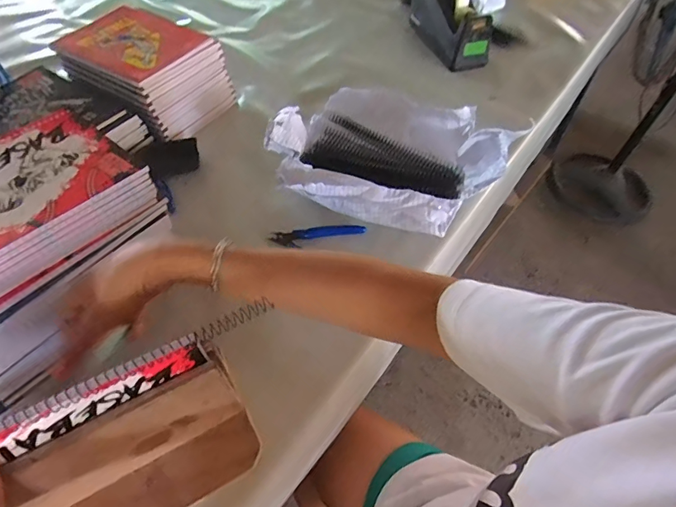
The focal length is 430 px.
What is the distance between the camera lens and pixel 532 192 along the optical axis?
57.74 inches

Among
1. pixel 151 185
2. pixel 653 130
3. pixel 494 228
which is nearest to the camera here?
pixel 151 185

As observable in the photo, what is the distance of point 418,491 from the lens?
51.1 centimetres

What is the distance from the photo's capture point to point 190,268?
34.6cm

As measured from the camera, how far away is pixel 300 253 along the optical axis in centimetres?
34.6

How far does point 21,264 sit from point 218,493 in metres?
0.263

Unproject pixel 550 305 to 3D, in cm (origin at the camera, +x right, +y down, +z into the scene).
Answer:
(13.9, 3.4, 28.1)

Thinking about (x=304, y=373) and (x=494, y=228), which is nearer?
(x=304, y=373)

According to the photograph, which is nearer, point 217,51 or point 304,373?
point 304,373

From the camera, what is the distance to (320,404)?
1.453ft

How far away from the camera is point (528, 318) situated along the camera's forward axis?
282mm

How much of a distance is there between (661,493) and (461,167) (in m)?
0.493

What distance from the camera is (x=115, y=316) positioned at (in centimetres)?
34.9

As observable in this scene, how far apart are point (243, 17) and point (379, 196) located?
66.3 centimetres

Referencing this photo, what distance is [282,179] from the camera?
56.8cm

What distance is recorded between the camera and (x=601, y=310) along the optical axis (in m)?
0.259

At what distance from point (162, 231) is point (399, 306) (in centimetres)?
27.8

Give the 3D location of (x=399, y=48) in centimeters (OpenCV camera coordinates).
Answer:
(11.7, -39.1, 81.7)

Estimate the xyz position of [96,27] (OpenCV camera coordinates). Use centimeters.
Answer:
(-37.0, -34.7, 65.8)

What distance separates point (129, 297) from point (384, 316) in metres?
0.206

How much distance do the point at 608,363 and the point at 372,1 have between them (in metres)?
0.943

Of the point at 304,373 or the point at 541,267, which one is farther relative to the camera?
the point at 541,267

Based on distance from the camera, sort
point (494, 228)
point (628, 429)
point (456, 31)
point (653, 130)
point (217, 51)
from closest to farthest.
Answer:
point (628, 429) → point (217, 51) → point (456, 31) → point (494, 228) → point (653, 130)
